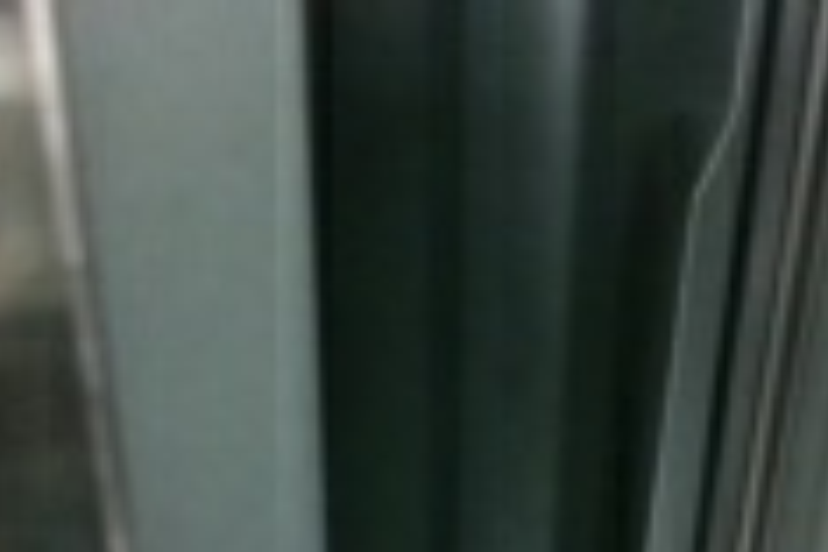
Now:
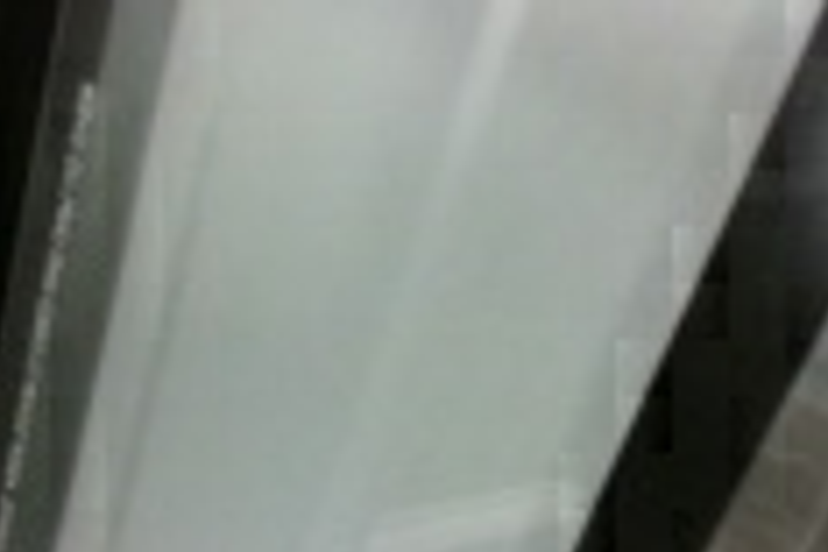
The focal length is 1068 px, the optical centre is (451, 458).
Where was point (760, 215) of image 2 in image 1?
out of view
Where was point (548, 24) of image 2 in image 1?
out of view
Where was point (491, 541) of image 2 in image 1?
out of view
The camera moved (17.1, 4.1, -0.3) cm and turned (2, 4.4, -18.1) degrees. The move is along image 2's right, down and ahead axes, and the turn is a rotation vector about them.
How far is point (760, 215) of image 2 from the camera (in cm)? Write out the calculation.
Same point in image 1: out of view, so can't triangulate
Depth ≈ 13.4 cm
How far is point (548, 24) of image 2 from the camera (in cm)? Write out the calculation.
Same point in image 1: out of view, so can't triangulate
Depth ≈ 18.7 cm
